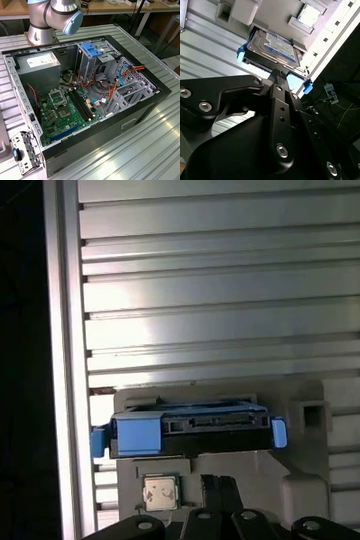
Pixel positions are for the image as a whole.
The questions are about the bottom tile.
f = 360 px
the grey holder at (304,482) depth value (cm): 22.9
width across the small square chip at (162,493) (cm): 3.6
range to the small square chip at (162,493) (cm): 34.9
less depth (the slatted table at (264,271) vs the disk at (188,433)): disk
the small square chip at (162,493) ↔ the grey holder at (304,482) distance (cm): 16.6
